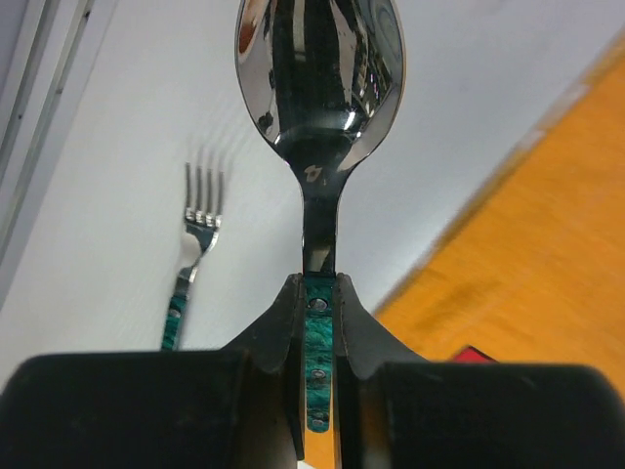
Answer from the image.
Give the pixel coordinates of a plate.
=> I don't see any plate in this image.
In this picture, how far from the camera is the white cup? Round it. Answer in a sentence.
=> I don't see a white cup.
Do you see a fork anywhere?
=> yep
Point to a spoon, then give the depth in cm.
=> (x=320, y=98), 11 centimeters
